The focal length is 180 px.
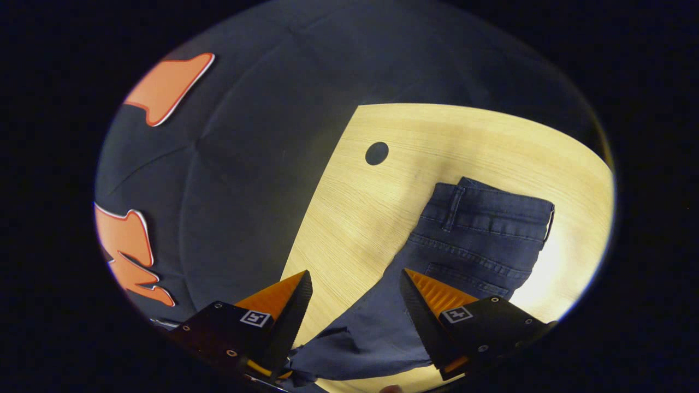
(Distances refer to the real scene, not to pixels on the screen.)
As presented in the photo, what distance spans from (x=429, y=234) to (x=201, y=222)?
0.418 metres

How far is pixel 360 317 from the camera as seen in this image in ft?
0.868

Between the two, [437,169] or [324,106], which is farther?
[324,106]

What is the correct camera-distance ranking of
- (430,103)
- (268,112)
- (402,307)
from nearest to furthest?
(402,307) < (268,112) < (430,103)

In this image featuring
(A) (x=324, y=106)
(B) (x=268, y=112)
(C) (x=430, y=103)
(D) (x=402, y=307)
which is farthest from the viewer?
(C) (x=430, y=103)

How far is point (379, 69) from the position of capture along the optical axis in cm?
35.1

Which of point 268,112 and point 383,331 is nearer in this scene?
point 383,331

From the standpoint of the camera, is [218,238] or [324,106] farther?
[324,106]

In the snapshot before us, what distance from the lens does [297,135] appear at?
0.362 m

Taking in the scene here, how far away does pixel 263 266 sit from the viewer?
425 millimetres

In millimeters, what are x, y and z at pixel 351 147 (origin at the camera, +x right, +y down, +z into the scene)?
(3, -153, 420)

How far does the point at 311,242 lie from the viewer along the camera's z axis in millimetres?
434

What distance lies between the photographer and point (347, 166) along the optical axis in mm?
412

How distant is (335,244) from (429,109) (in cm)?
38.3

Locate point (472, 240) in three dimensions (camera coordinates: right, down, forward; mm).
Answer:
(156, 58, 180)

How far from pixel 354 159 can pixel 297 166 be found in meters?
0.138

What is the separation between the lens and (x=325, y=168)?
1.539ft

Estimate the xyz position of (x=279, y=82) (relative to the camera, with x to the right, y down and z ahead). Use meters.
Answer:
(-0.148, -0.279, 0.262)

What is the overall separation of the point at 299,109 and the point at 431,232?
0.378 meters

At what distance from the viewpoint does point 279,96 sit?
0.281 m

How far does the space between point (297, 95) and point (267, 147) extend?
0.150 metres

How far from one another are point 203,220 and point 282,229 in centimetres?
21.4

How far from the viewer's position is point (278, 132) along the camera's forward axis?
12.72 inches
